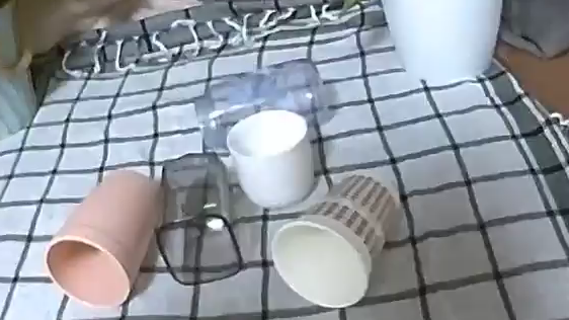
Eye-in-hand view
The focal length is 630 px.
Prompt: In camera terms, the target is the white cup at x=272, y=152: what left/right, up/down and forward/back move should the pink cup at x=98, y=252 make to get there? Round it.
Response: 5 in right / 3 in up / 2 in forward

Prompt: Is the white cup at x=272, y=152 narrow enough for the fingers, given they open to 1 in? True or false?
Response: false

